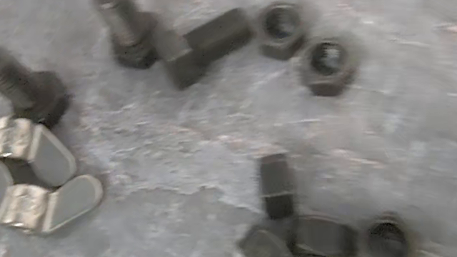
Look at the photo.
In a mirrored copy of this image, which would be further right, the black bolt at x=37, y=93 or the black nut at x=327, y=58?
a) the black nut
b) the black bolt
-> b) the black bolt
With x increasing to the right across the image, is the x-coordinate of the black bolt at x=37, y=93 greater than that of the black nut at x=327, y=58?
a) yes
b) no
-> b) no
